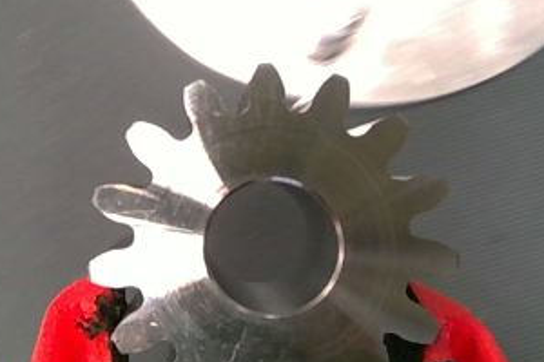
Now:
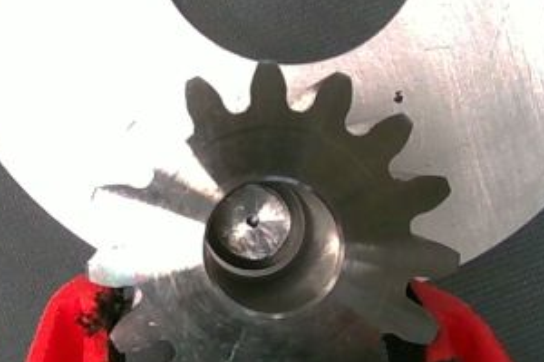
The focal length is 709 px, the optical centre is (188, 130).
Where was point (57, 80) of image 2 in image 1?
out of view
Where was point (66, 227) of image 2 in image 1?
[162, 40]
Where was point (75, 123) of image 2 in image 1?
out of view
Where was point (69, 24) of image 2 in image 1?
out of view
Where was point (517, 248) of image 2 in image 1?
[518, 93]
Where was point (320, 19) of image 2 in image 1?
out of view
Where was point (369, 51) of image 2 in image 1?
out of view
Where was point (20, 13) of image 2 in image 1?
out of view
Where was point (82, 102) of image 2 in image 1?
out of view
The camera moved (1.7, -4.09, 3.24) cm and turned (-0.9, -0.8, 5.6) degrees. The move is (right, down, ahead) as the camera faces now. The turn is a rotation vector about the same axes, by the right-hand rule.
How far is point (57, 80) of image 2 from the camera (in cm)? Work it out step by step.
In image 1: out of view, so can't triangulate
Depth by eye ≈ 12.7 cm
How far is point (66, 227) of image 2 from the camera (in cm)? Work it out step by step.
In image 1: (162, 40)
Lens distortion: small
With the camera's turn undone = (162, 40) rotated by (0.9, 0.8, -5.6) degrees = (163, 31)
Parallax in y = 31 - 227 = -196 px
Pixels from centre = 31 - 130 = -99 px
Depth = (focal length × move down - pixels from centre × move ahead) / parallax = (709 × (-4.09) - (-99) × 3.24) / (-196) = (-2899.81 - (-320.76)) / (-196) = -2579.05 / (-196) = 13.2 cm
